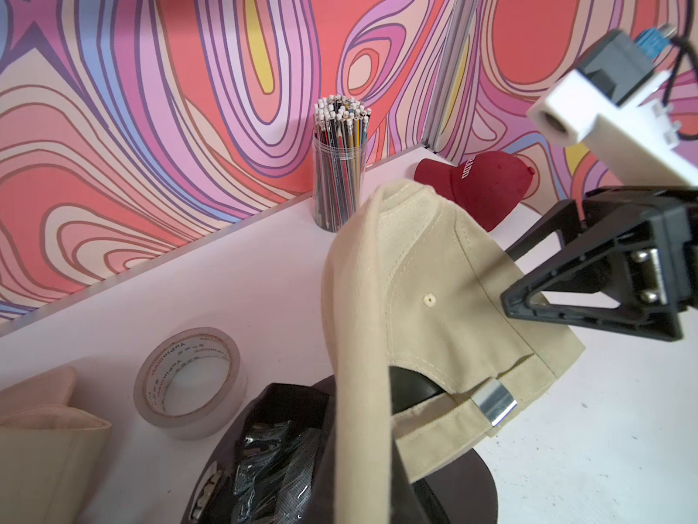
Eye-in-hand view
Question: Camera-to-point at (437,154) range (cm)?
Answer: 79.2

Question: Camera-to-silver buckle @ (495,403) range (cm)?
Answer: 17.6

Question: Camera-to-tape roll @ (190,382) range (cm)?
Answer: 34.4

Question: Camera-to-point at (650,322) range (cm)?
Answer: 15.4

Question: Camera-to-point at (361,426) range (cm)?
Answer: 7.7

Question: Camera-to-point at (677,491) range (cm)?
Answer: 30.3

Question: Estimate the extra distance from the camera to the point at (132,87) compared with the point at (42,443). Report lengths in cm.
Answer: 13.5

Question: the depth at the point at (396,485) (cm)?
Answer: 6.4

